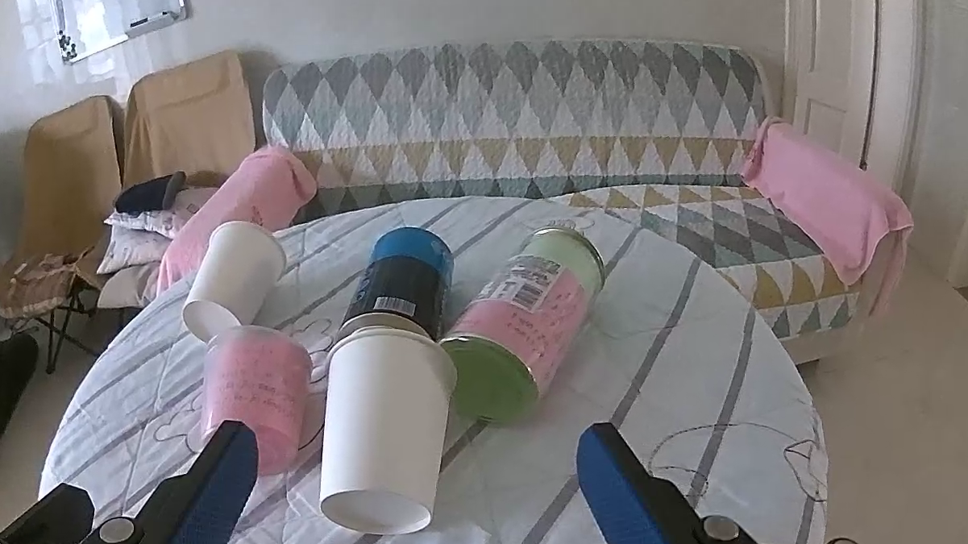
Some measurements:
[request] In the camera image, the blue-capped black can at pixel [405, 277] is absent from which side of the pink cup at pixel [255, 390]: left or right?
[reply] left
[request] Drawing a vertical divider line midway between the pink cup at pixel [255, 390] and the green-lidded pink jar at pixel [529, 330], which side of it is the green-lidded pink jar at pixel [529, 330] on, right or left?
[reply] right
[request] Scanning the photo bottom row first and moving up, which gets encountered later, the pink cup at pixel [255, 390] or the blue-capped black can at pixel [405, 277]?
[reply] the blue-capped black can
